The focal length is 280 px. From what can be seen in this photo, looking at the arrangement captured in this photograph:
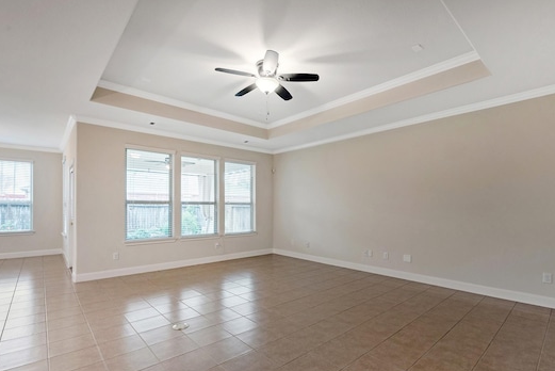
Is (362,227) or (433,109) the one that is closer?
(433,109)

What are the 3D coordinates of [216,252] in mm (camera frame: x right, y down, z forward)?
(-1362, 1516, 6379)

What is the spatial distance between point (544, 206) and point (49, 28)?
5599 millimetres

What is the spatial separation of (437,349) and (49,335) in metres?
3.72

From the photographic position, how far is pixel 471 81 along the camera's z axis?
11.0 feet

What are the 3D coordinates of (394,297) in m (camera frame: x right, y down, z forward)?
(1.64, 1.57, 3.85)

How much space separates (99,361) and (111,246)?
311 centimetres

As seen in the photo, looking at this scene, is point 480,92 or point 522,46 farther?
point 480,92

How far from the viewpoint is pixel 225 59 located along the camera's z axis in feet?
11.3

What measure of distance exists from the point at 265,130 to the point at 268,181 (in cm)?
164

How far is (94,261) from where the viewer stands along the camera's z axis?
4.83 meters

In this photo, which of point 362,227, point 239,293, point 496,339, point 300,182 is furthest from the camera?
point 300,182

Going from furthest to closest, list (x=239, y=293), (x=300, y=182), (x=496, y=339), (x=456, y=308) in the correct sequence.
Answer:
(x=300, y=182), (x=239, y=293), (x=456, y=308), (x=496, y=339)

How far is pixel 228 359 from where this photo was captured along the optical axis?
2.32 metres

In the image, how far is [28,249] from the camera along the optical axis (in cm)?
699

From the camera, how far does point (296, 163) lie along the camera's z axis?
7007 millimetres

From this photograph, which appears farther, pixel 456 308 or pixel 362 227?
pixel 362 227

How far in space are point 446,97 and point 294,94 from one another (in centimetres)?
213

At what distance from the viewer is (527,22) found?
237 centimetres

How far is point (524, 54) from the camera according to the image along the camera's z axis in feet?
9.28

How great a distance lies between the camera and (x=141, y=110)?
4550mm

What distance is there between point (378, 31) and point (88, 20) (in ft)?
8.37

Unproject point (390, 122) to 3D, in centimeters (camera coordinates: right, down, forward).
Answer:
(196, -109, 496)
